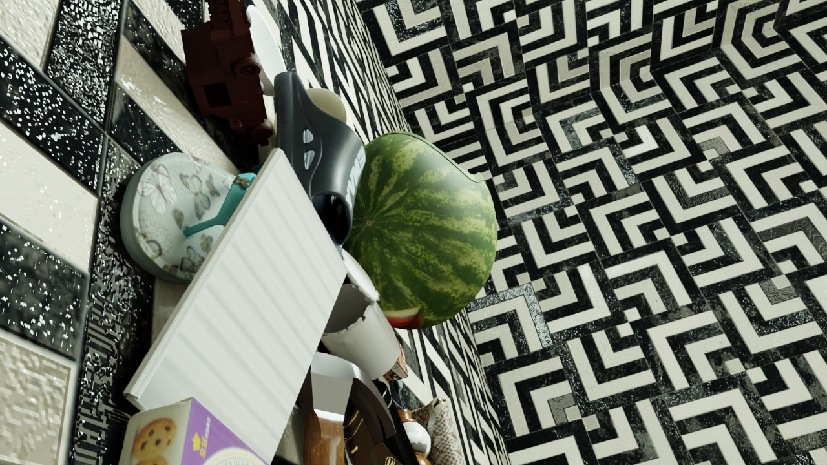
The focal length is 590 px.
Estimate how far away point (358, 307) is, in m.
0.618
